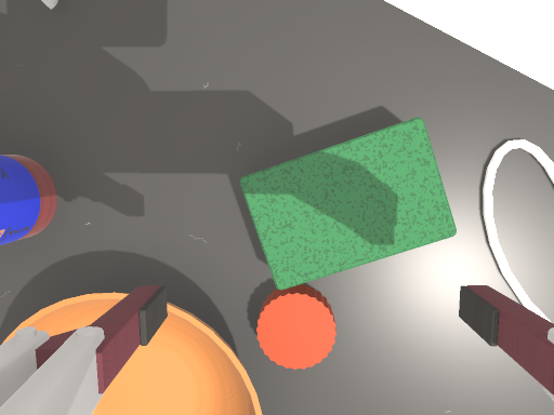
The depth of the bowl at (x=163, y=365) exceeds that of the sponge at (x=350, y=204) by 0.042 m.
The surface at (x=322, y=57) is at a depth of 0.212 m.
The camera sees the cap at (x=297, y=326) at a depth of 0.213 m.
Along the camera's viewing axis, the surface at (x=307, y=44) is 0.212 m out.
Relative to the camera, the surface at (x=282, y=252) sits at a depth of 0.196 m.
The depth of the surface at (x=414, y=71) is 0.211 m.
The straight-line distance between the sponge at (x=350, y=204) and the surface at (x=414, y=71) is 0.082 m.
